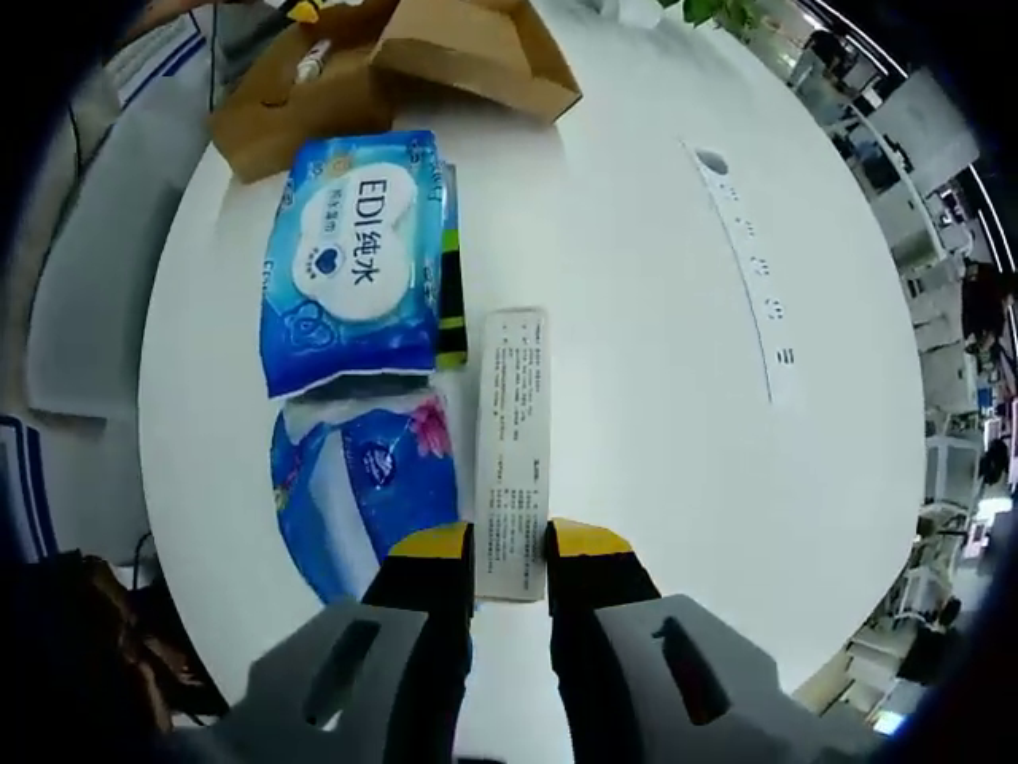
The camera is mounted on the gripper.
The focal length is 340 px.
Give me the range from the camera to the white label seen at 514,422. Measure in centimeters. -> Approximately 12.9 centimeters.
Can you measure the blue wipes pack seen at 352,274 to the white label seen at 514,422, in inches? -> Approximately 4.7 inches.
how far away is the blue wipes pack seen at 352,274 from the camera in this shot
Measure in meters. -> Approximately 0.163 meters.
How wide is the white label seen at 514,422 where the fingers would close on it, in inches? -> Approximately 1.0 inches.
